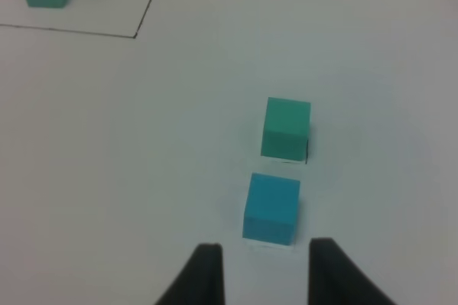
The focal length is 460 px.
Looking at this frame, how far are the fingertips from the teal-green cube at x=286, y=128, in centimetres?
approximately 29.9 centimetres
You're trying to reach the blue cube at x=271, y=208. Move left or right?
right
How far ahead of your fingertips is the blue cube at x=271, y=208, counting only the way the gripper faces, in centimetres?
approximately 21.7 centimetres
